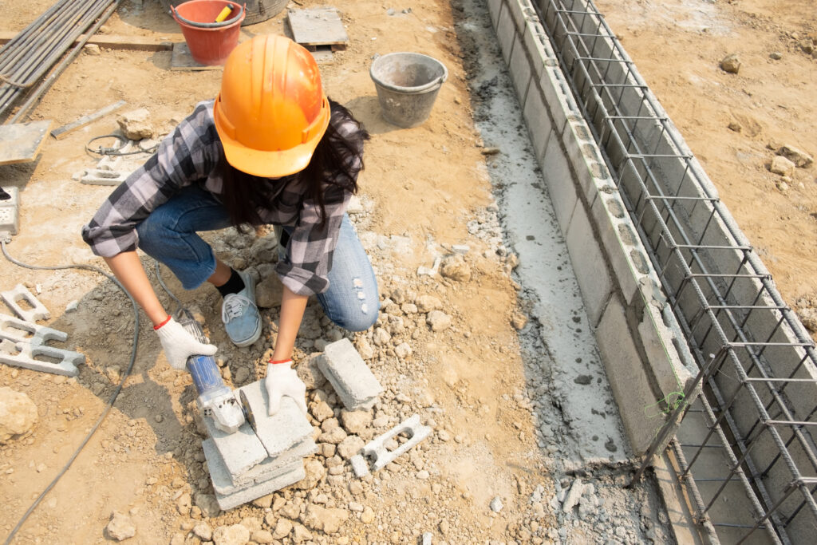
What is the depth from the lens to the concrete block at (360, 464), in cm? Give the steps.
Edges: (355, 454), (364, 476)
Real span across the line of sight ~ 5.5 cm
Span in pixels = sqrt((364 - 355)**2 + (476 - 454)**2) = 24 px
Focal length ~ 610 px
Depth = focal length * real span / span in pixels = 610 * 5.5 / 24 = 139.8 cm
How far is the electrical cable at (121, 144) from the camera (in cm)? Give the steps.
Edges: (84, 145), (157, 147)
Real span across the line of sight ~ 27.3 cm
Span in pixels = sqrt((157 - 84)**2 + (147 - 145)**2) = 73 px
Depth = focal length * real span / span in pixels = 610 * 27.3 / 73 = 228.1 cm
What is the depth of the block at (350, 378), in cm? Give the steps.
Edges: (328, 343), (371, 408)
Real span across the line of sight ~ 19.8 cm
Span in pixels = sqrt((371 - 328)**2 + (408 - 343)**2) = 78 px
Depth = focal length * real span / span in pixels = 610 * 19.8 / 78 = 154.8 cm
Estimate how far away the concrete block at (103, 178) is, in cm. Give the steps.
Edges: (81, 175), (125, 179)
Real span across the line of sight ~ 15.6 cm
Span in pixels = sqrt((125 - 81)**2 + (179 - 175)**2) = 44 px
Depth = focal length * real span / span in pixels = 610 * 15.6 / 44 = 216.3 cm
